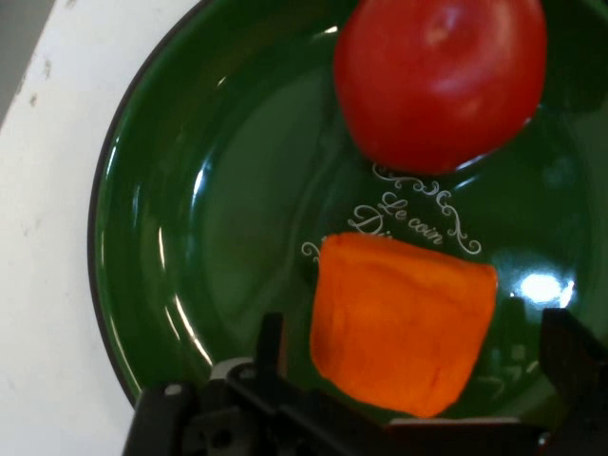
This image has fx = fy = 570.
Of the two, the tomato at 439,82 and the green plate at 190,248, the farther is the green plate.
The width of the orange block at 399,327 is 5.5 cm.
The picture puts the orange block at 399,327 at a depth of 17.5 cm.
